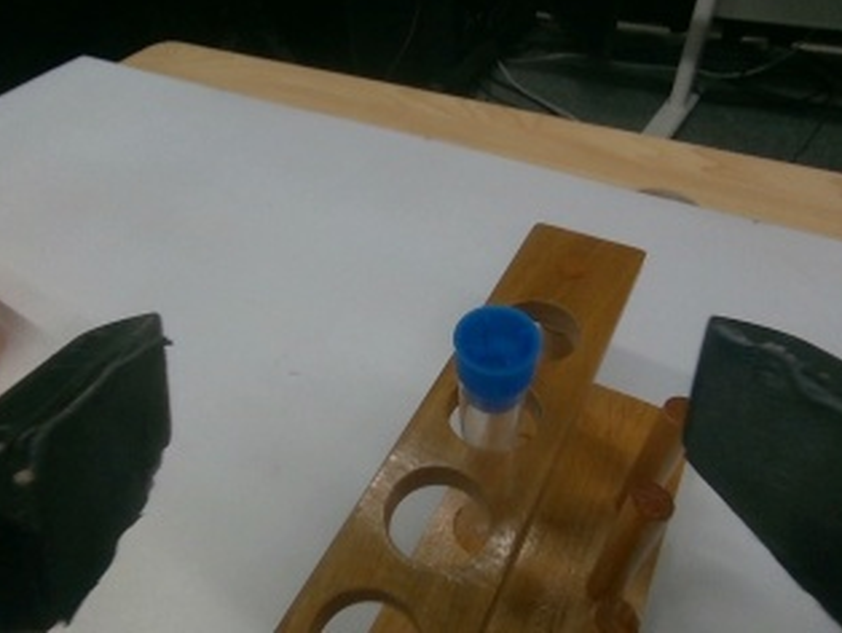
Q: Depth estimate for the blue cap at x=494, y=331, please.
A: approx. 11.4 centimeters
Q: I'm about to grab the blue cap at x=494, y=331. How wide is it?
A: approx. 1.5 centimeters
